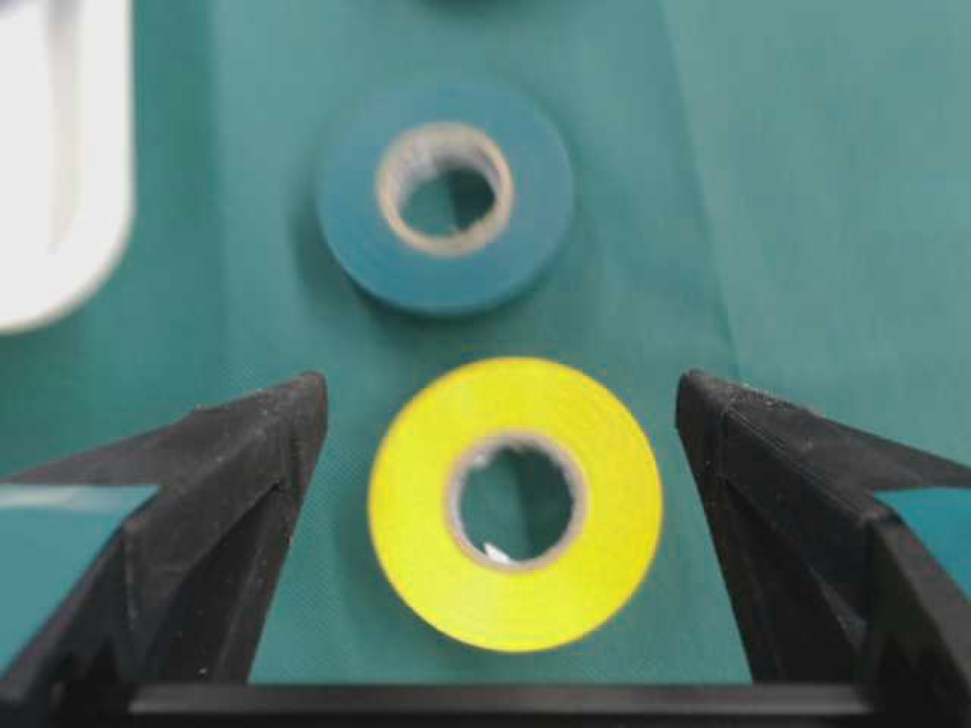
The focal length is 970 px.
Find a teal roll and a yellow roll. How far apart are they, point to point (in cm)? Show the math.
Teal roll: pixel (355, 211), depth ≈ 26.9 cm
Yellow roll: pixel (609, 561), depth ≈ 24.3 cm
Difference in the image plane ≈ 11.4 cm
Depth difference = 26.9 − 24.3 = 2.6 cm
Distance = √(difference in the image plane² + depth difference²) = √(11.4² + 2.6²) = 11.7 cm
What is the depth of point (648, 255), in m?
0.28
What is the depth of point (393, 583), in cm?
24.4
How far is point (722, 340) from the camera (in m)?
0.27
